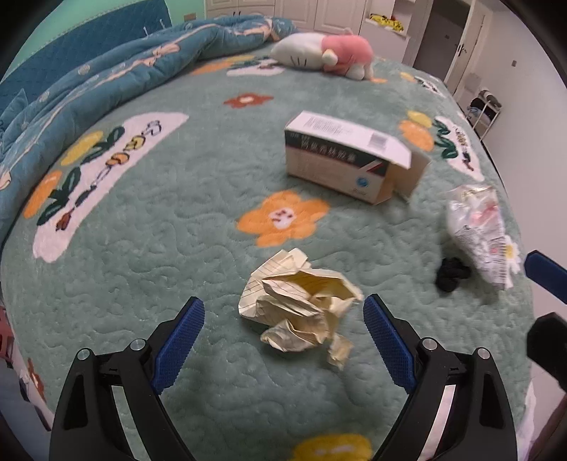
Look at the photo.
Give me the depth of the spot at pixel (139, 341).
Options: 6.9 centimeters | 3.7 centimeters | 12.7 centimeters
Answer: 6.9 centimeters
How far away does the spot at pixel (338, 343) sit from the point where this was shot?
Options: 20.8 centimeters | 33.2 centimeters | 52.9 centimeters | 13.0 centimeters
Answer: 13.0 centimeters
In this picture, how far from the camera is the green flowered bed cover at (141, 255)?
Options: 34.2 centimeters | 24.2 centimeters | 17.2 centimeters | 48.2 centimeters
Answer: 17.2 centimeters
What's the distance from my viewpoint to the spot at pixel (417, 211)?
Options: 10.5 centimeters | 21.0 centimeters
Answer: 21.0 centimeters
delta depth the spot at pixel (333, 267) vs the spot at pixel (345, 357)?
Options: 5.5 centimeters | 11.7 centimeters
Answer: 5.5 centimeters
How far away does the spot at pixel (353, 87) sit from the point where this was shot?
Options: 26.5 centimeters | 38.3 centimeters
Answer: 38.3 centimeters
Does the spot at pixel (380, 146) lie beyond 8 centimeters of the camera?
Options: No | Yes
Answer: Yes
